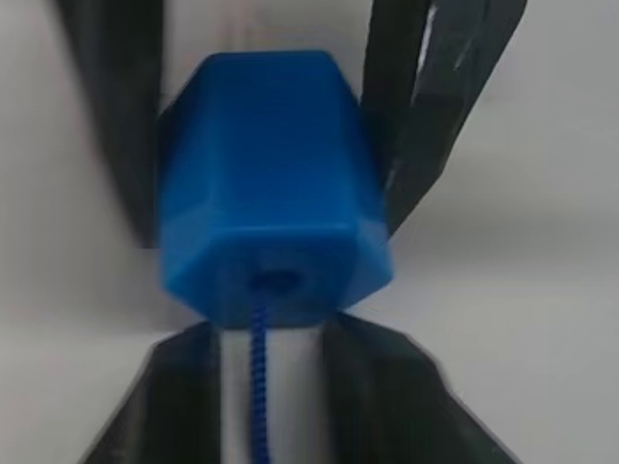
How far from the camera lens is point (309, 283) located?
0.295ft

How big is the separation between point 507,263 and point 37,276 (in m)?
0.076

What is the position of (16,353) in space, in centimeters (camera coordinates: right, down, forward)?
(-4.3, 1.8, 9.8)

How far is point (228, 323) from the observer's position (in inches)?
3.77

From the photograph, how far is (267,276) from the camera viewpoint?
0.089m

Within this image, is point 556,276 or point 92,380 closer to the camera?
point 92,380

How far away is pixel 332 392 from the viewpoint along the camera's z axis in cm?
9.0

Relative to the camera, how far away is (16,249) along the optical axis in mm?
107

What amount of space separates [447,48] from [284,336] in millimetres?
45

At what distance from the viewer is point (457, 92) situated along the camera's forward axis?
0.091 metres

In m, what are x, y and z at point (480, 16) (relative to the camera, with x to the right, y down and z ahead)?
(0.020, -0.025, 0.087)

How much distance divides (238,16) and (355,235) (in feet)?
0.246

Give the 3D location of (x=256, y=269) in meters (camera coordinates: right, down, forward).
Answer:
(-0.007, 0.005, 0.087)

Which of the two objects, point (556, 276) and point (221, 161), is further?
point (556, 276)

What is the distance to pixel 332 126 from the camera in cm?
8.8

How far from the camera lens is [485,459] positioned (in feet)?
0.234

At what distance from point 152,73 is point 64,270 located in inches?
1.43

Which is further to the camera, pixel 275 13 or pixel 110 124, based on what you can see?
pixel 275 13

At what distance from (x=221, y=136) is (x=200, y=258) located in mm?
15

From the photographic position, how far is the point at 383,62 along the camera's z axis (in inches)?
3.81
